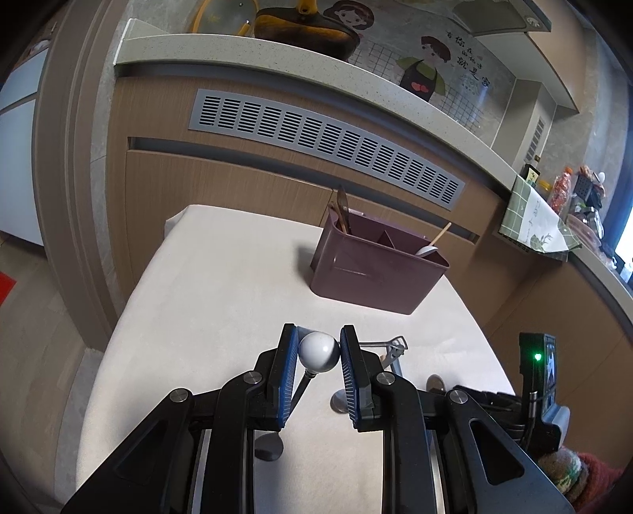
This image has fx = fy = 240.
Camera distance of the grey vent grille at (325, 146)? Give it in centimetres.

About 40.6 cm from the camera.

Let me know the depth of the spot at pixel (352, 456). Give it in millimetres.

That's 173 mm.

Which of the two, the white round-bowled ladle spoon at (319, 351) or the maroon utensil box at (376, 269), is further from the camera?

The maroon utensil box, I'd say.

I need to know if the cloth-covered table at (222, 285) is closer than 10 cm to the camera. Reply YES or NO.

NO

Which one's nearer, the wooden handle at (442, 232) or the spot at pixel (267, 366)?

That would be the spot at pixel (267, 366).

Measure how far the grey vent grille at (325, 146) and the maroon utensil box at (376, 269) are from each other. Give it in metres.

roughly 0.248 m

